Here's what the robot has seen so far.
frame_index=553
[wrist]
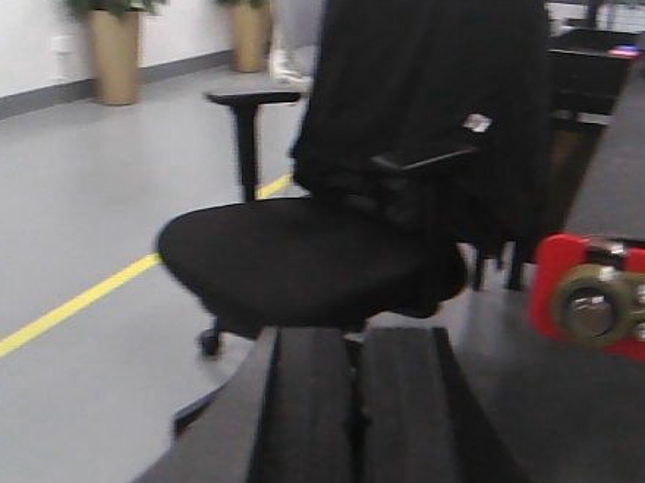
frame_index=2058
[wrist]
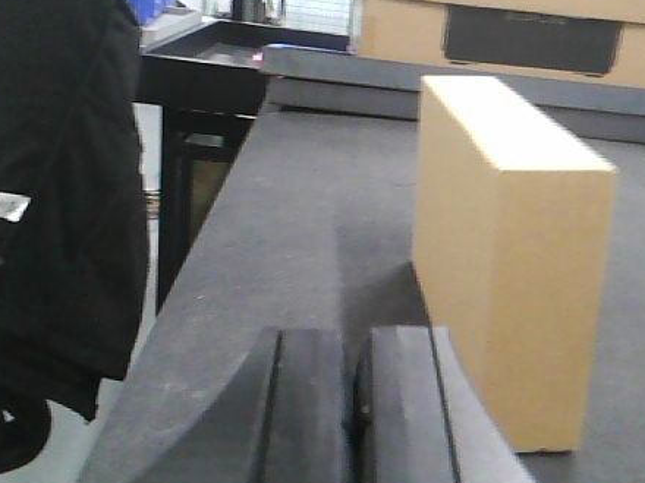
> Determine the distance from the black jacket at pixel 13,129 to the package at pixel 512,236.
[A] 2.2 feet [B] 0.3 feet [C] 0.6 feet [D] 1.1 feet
[A] 2.2 feet
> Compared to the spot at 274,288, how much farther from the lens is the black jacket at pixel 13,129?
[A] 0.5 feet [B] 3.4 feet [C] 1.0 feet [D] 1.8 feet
[C] 1.0 feet
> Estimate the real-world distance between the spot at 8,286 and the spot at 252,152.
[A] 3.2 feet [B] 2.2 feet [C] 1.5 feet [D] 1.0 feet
[D] 1.0 feet
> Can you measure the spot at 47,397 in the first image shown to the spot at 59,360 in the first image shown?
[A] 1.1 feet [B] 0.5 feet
[B] 0.5 feet
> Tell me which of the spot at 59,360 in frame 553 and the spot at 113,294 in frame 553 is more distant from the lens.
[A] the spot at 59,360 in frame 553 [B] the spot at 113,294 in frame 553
[B] the spot at 113,294 in frame 553
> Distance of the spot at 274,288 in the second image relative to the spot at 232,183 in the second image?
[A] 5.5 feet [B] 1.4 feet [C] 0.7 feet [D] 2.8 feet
[C] 0.7 feet
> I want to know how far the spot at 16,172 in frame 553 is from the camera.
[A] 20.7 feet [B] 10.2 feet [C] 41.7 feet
[B] 10.2 feet
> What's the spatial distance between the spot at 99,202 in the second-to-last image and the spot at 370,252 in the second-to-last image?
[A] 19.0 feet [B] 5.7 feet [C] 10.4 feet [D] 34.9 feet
[B] 5.7 feet
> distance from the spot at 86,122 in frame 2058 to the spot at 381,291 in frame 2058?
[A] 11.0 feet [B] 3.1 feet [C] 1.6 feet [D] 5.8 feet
[C] 1.6 feet
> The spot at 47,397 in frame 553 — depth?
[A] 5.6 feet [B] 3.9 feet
[A] 5.6 feet
